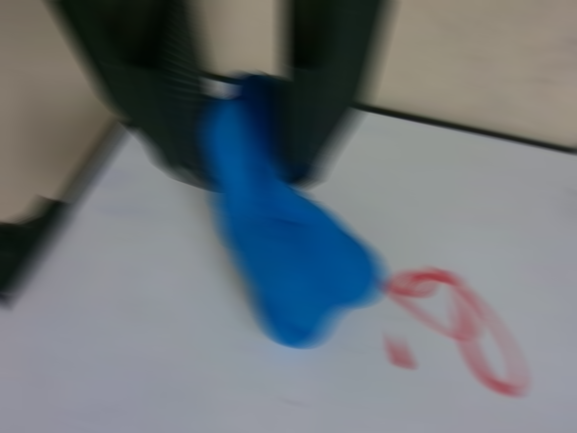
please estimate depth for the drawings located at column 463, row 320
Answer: 12.3 centimeters
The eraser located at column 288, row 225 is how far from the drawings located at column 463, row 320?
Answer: 7.8 centimeters
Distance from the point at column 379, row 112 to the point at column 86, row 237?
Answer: 15.7 centimeters
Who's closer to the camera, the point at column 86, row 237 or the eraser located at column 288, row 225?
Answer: the eraser located at column 288, row 225
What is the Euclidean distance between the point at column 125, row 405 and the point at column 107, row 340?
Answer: 1.8 centimeters
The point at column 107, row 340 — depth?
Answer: 9.8 centimeters
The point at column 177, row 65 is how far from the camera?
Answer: 6.7 centimeters
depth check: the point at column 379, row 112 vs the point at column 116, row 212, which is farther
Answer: the point at column 379, row 112
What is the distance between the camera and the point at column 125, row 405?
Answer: 9.0 centimeters
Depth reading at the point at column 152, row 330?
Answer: 10.2 centimeters
